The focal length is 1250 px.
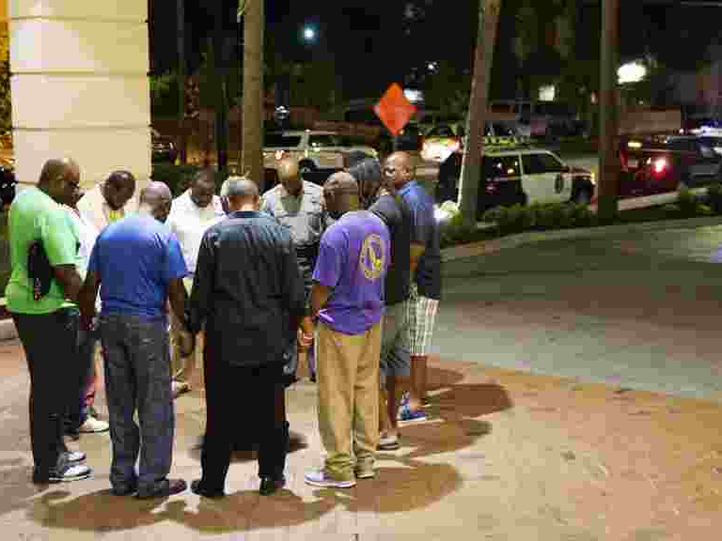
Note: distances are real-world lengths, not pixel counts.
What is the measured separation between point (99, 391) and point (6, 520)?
10.5ft

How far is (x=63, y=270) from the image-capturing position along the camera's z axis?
7289 millimetres

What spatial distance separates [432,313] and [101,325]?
2.56 meters

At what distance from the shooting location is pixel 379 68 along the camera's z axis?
228 ft

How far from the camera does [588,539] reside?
6.61 meters

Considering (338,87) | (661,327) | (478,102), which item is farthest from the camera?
(338,87)

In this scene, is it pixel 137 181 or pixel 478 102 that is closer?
pixel 137 181

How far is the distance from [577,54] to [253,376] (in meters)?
54.6

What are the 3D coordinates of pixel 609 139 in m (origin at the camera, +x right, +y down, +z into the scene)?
(4.65, -2.45, 23.31)

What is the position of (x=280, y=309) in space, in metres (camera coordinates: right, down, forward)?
(-0.46, 0.22, 7.16)

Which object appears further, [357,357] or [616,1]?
[616,1]

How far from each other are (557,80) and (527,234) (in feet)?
141

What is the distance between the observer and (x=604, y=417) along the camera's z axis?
9.04 m

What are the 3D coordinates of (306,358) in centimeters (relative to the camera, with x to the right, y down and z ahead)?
(-45, 72, 1029)

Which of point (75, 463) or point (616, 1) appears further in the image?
point (616, 1)

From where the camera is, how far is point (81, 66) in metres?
13.0

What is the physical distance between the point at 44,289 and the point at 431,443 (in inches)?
109

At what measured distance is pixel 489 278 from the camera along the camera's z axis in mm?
16055

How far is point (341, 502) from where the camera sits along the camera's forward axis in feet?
23.7

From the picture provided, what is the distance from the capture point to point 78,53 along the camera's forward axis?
1297 centimetres

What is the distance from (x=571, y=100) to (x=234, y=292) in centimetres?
5602

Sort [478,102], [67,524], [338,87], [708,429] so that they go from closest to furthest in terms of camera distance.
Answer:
[67,524]
[708,429]
[478,102]
[338,87]

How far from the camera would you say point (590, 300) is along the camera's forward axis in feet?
46.5
